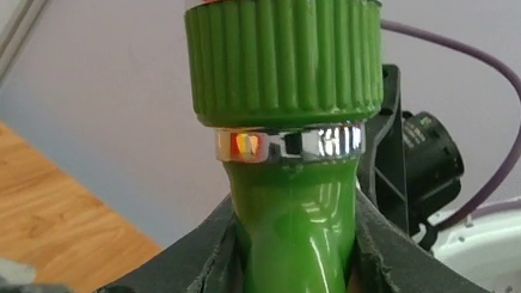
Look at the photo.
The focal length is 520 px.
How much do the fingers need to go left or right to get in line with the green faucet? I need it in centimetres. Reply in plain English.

In the left-right direction, the green faucet is displaced from the claw by 0.2 cm to the left.

